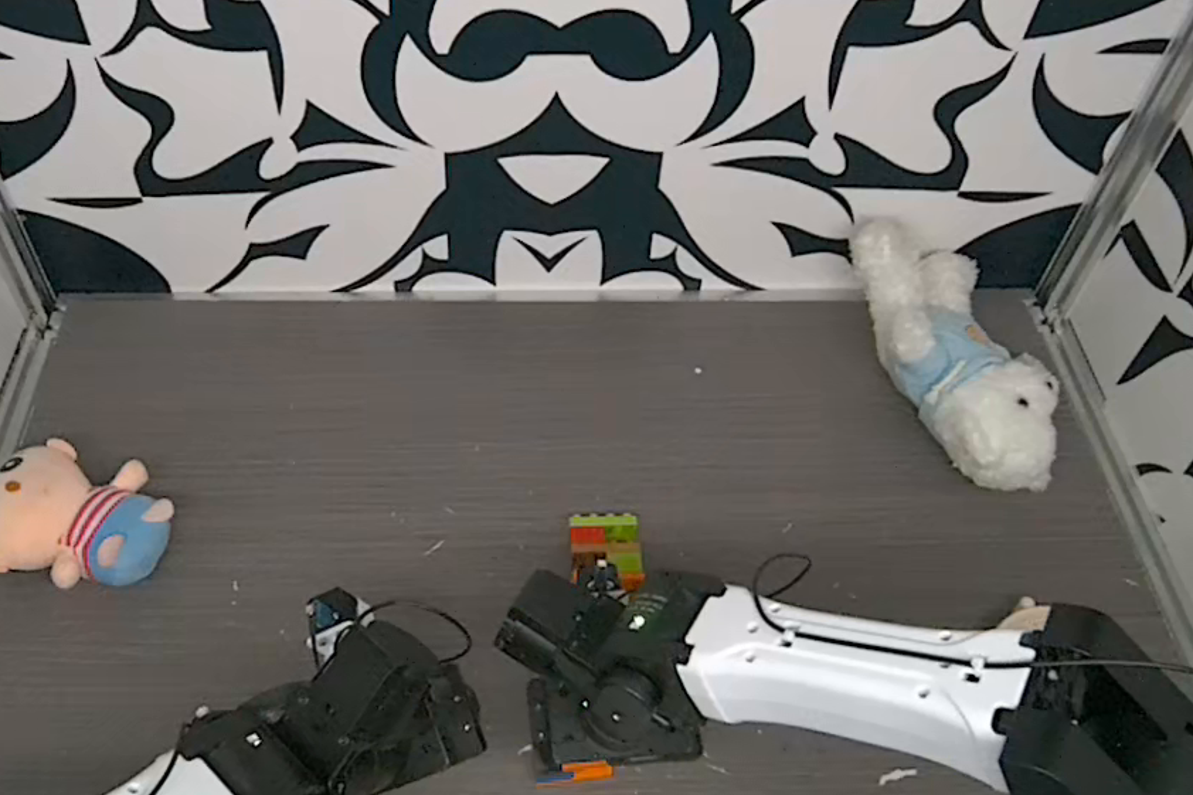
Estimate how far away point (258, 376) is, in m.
1.211
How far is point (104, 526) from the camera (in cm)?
95.2
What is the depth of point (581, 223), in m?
1.193
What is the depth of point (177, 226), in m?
1.196
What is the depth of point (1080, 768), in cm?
45.6
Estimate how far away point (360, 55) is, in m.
1.041
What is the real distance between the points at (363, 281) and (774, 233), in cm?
47.5
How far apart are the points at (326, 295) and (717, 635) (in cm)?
78.4
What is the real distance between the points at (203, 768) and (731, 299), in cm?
86.0
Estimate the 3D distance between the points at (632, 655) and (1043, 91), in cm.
80.5
